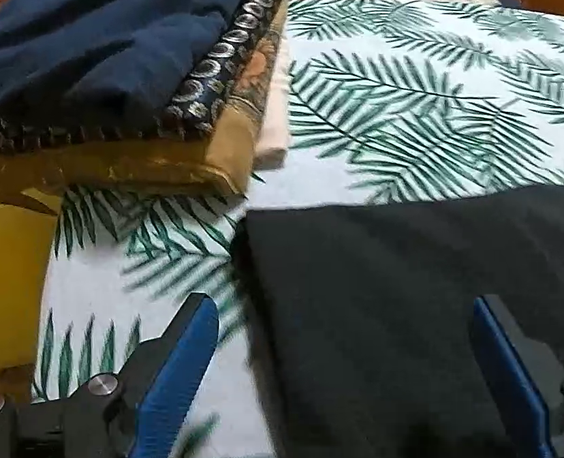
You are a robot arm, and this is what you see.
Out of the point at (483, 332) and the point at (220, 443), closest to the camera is the point at (483, 332).
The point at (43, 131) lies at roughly 20.0 centimeters from the camera.
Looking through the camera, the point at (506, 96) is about 27.8 centimeters away.
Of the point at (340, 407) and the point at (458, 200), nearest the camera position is the point at (340, 407).
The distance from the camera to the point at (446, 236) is 19.7 centimeters.
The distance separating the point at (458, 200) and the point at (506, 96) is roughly 13.1 centimeters.
